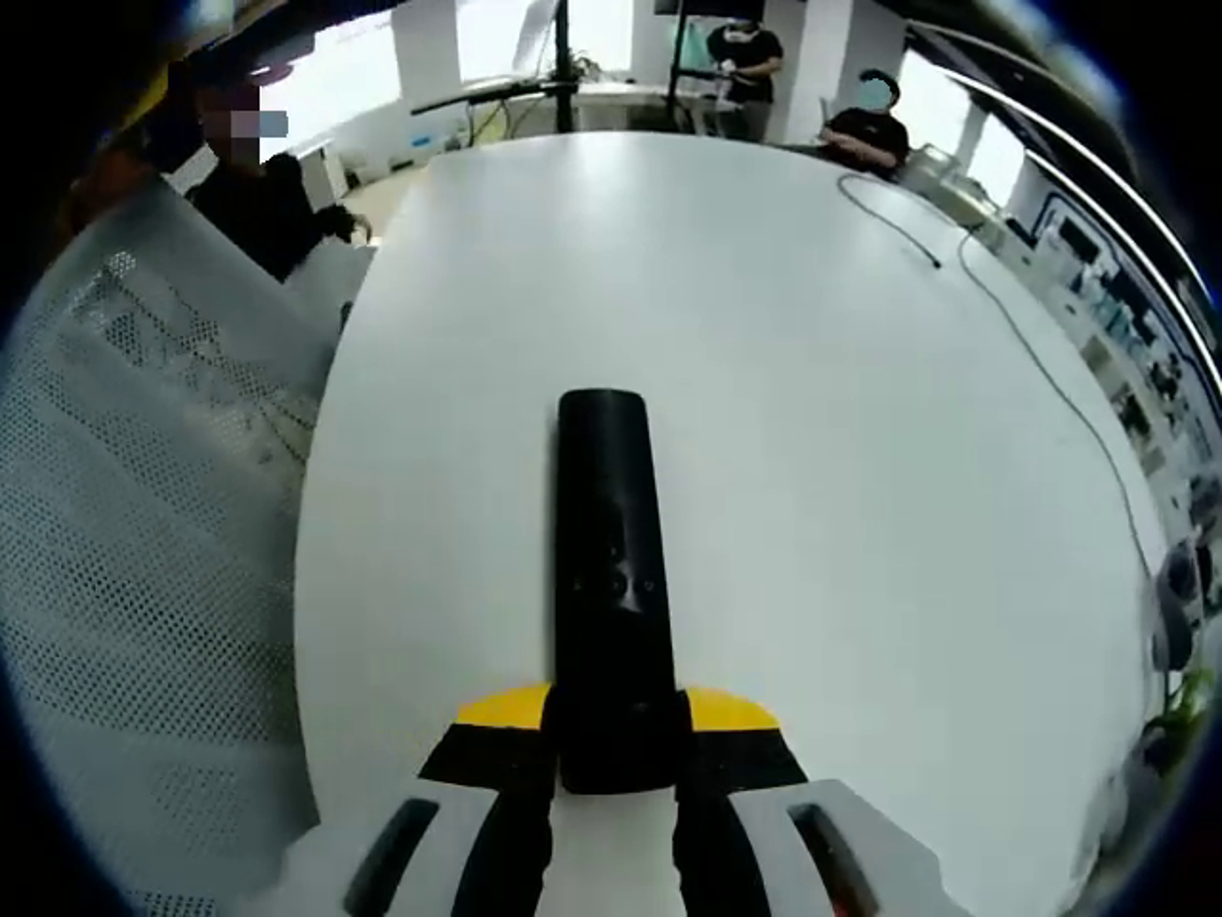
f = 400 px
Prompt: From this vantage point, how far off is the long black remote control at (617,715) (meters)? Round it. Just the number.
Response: 0.10

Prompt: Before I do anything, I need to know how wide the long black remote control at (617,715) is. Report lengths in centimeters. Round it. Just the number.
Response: 4

